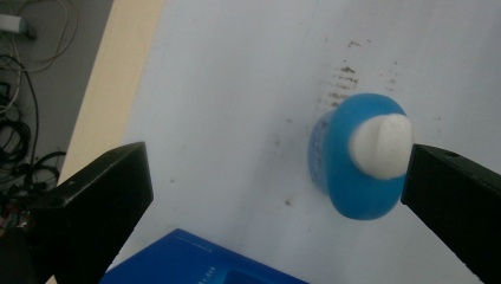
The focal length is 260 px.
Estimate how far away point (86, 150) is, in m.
0.38
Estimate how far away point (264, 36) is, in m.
0.33
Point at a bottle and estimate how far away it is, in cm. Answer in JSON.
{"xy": [362, 134], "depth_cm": 13.2}
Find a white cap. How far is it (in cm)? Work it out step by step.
Position in the image: (382, 141)
Endpoints: (382, 115), (382, 179)
Size in pixels = 179 − 115 = 64 px
Actual size ≈ 3.3 cm
Distance = focal length × actual size ÷ size in pixels = 260 × 3.3 ÷ 64 = 13.4 cm
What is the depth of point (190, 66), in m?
0.35
